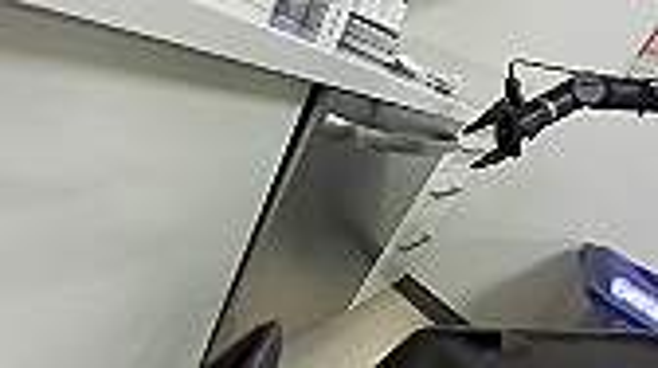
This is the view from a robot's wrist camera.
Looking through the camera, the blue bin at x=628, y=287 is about 0.9 meters away.
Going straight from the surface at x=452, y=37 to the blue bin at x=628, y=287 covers 1.0 meters.
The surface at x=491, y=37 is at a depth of 1.4 meters.
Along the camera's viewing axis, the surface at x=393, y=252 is 1.3 meters out.
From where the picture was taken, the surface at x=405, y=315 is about 1.5 meters away.
